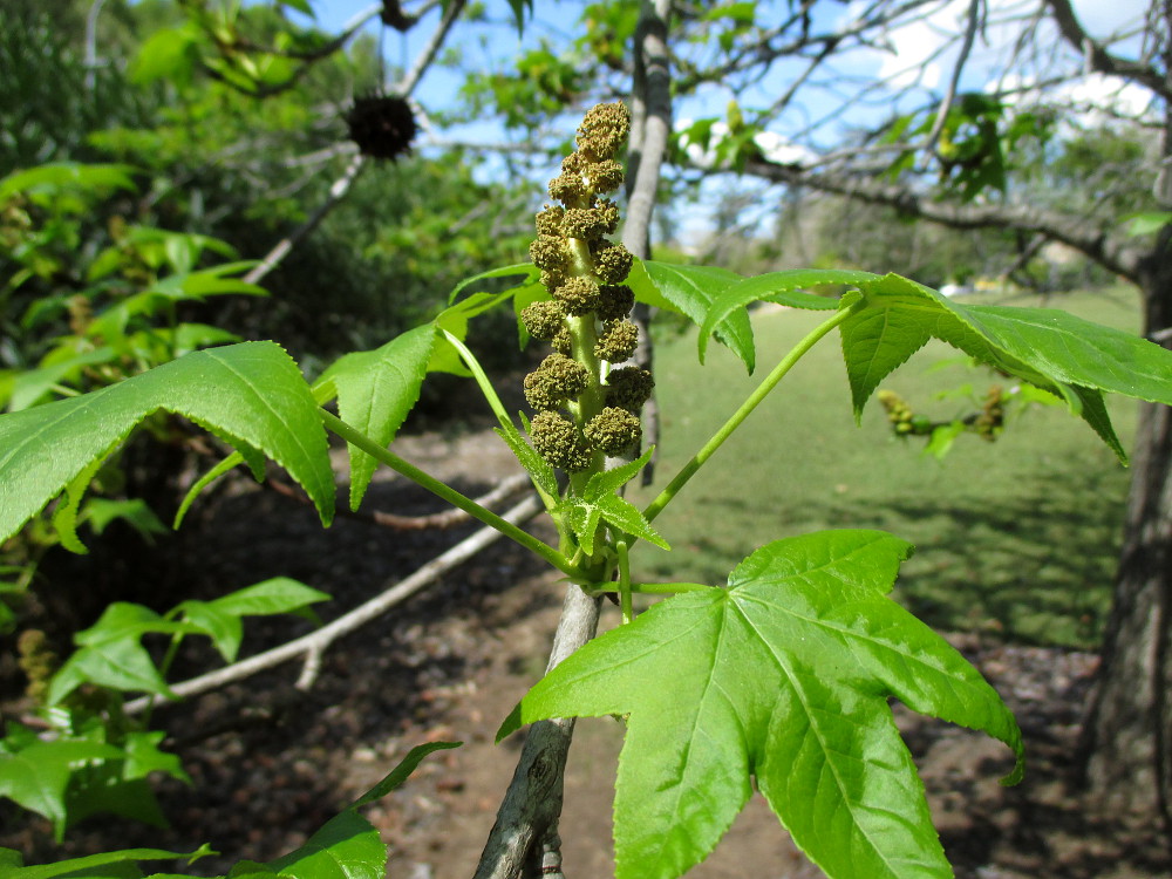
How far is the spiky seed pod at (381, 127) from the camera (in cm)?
37.3
